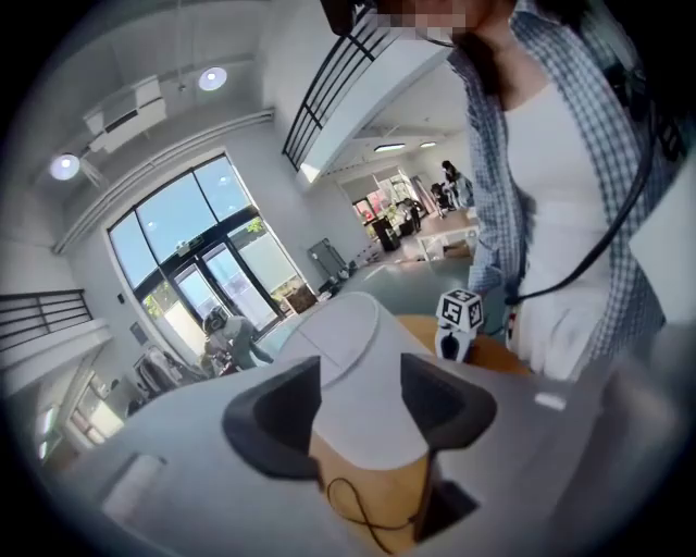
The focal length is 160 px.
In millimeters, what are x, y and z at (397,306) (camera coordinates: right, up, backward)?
(518, -352, -1928)

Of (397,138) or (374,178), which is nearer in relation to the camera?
(397,138)

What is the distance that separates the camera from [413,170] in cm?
529.0

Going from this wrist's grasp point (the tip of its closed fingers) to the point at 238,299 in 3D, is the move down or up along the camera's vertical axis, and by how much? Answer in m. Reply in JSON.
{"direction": "down", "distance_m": 0.442}

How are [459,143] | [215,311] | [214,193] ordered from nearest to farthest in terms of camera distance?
[215,311], [214,193], [459,143]

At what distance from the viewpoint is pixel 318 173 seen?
2.826m

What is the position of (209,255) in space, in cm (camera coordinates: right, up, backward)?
(-304.7, 46.4, -276.5)

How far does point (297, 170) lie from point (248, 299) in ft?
10.575

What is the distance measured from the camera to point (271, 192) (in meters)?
3.185

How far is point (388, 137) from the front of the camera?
2.633m

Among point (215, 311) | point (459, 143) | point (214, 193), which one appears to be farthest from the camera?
point (459, 143)

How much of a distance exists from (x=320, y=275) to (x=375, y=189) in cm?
331.3

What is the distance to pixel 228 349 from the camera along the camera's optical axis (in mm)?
1674

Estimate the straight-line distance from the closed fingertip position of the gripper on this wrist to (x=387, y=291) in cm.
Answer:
229.6

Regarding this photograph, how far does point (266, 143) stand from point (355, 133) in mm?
2510

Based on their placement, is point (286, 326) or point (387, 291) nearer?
point (387, 291)

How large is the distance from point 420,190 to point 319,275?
187.28 inches

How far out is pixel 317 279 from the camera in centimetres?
385.9

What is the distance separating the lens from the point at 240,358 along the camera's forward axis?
5.721 ft

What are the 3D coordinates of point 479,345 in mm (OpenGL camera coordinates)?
(346, -190, -372)

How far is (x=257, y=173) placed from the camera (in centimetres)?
295.5

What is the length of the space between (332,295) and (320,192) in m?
2.598

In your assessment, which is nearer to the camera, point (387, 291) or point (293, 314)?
point (387, 291)

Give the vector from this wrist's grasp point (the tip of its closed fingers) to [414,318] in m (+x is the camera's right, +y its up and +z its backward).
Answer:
(0.235, -0.112, -0.518)

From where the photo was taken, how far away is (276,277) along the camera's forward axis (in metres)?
3.622

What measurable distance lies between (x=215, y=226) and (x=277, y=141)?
2461 millimetres

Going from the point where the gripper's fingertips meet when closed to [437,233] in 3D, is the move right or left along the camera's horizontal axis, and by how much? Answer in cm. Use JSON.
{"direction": "right", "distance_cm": 114.0}
